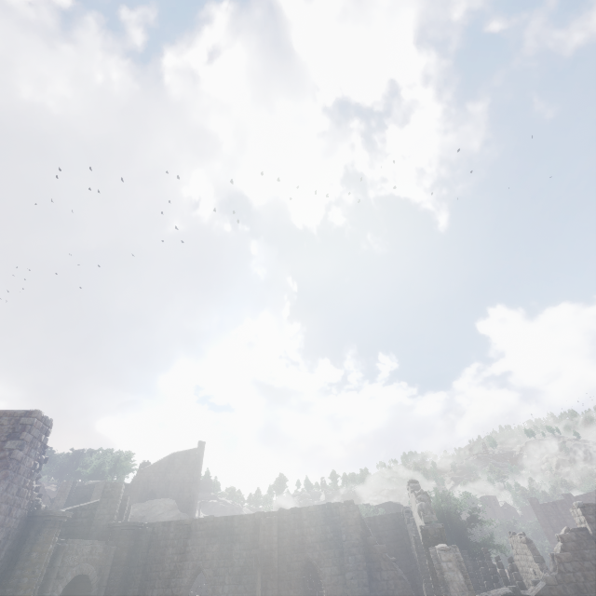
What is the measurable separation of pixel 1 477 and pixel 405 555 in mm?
28971

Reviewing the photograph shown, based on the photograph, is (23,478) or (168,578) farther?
(168,578)

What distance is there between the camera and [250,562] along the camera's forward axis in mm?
19594

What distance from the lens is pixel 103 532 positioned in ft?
70.2

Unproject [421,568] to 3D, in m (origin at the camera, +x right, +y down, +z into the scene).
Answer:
(7.10, 15.56, 17.14)

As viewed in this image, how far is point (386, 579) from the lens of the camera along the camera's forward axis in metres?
17.7

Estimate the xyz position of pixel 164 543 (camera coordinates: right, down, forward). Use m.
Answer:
(-9.61, 17.65, 21.44)

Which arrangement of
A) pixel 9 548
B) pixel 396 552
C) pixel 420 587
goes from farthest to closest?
pixel 396 552, pixel 420 587, pixel 9 548

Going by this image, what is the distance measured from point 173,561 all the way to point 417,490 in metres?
17.6

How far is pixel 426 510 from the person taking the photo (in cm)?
1321

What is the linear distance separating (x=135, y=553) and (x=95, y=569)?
287cm

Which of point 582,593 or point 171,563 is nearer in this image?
point 582,593

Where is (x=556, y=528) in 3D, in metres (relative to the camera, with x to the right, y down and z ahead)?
(40.65, 36.25, 46.88)

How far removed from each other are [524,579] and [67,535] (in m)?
38.7

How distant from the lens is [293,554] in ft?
63.6

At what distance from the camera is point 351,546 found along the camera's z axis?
61.5 feet

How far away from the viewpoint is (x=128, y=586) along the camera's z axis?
20062 millimetres

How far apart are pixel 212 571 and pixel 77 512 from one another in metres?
10.9

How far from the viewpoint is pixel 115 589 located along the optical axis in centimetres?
1953

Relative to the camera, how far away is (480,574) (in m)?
32.8

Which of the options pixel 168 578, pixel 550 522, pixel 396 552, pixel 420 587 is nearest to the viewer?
pixel 168 578

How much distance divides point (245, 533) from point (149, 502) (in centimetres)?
3513

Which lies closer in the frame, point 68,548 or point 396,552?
point 68,548
